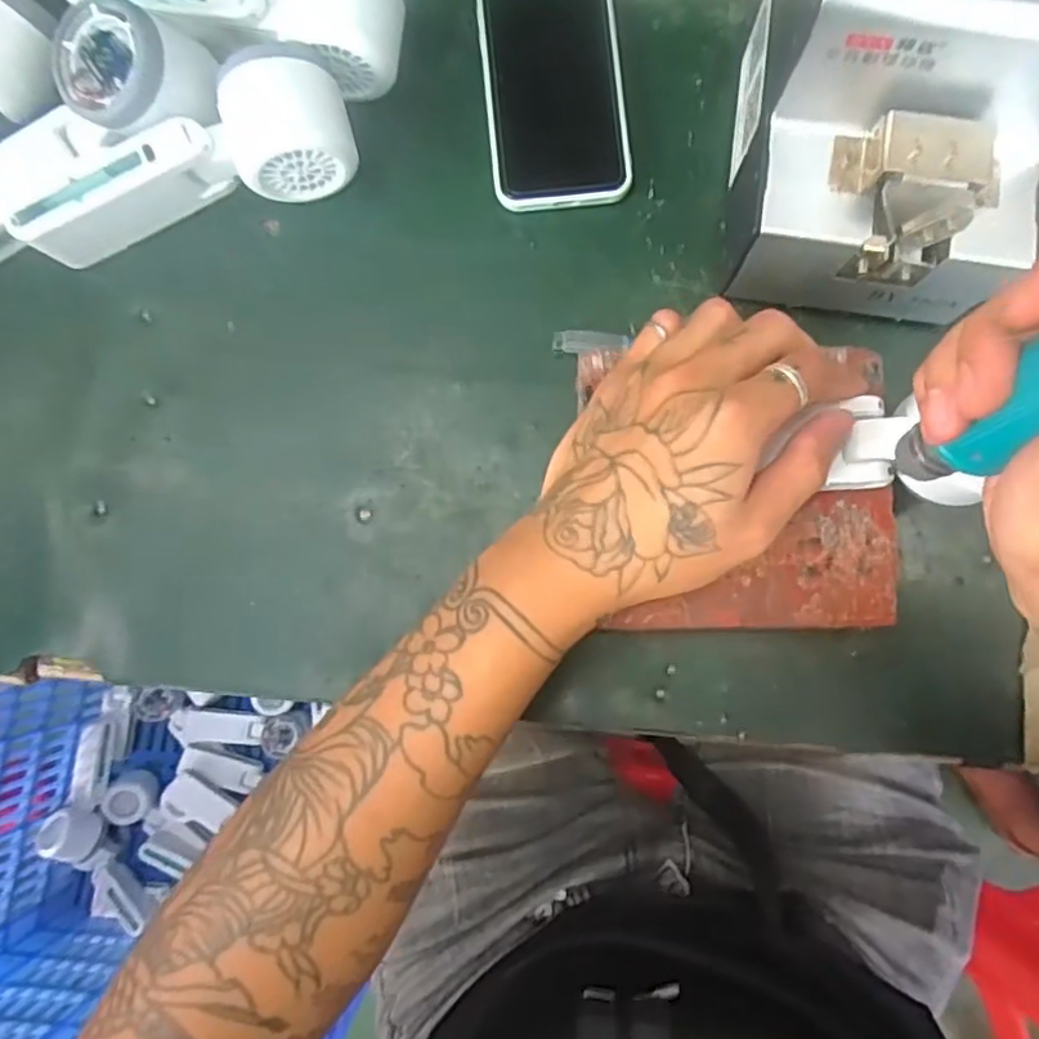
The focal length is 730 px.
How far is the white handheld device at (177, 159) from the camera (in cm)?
36.7
